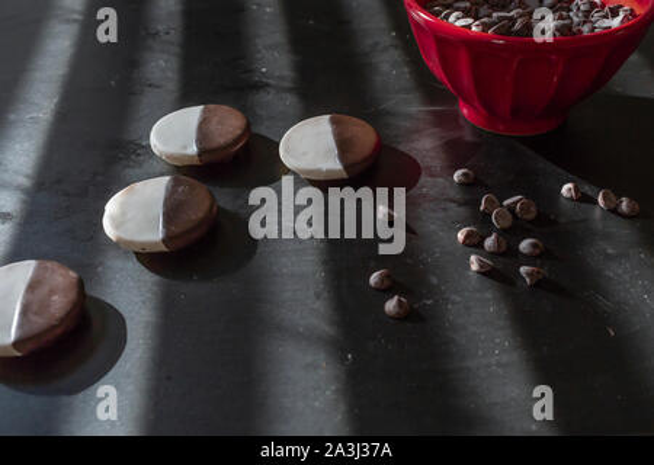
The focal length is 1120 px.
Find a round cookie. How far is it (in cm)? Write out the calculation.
Location: (160, 214)
Edges: (102, 224), (217, 205)
Size in the image = √((217 − 102)² + (224 − 205)²) = 117 px
Real size ≈ 6.1 cm
Depth = focal length × real size / size in the image = 1120 × 6.1 / 117 = 58.4 cm
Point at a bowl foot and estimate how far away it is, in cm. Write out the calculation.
Location: (509, 122)
Edges: (461, 112), (555, 128)
Size in the image = √((555 − 461)² + (128 − 112)²) = 95 px
Real size ≈ 5.7 cm
Depth = focal length × real size / size in the image = 1120 × 5.7 / 95 = 67.2 cm
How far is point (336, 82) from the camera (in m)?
0.727
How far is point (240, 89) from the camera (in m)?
0.725
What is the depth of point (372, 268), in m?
0.579
